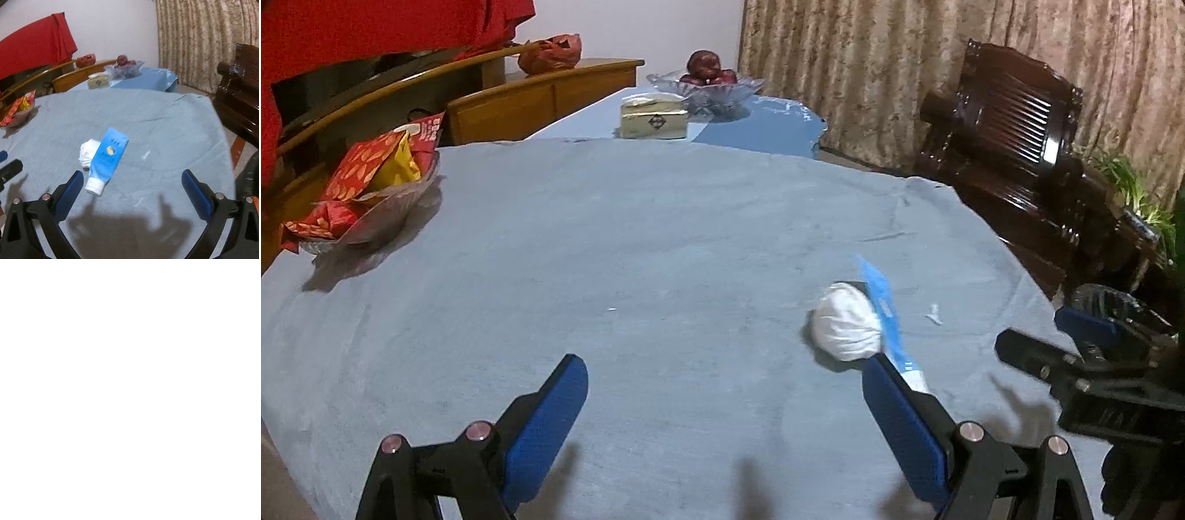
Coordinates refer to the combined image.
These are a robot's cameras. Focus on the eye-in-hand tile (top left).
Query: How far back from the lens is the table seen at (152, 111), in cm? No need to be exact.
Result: 35 cm
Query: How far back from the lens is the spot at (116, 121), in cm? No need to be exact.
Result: 34 cm
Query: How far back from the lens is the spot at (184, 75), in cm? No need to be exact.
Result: 194 cm
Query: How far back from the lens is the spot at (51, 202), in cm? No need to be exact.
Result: 6 cm
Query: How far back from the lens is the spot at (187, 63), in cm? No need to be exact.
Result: 176 cm
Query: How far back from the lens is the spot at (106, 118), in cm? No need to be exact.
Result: 36 cm
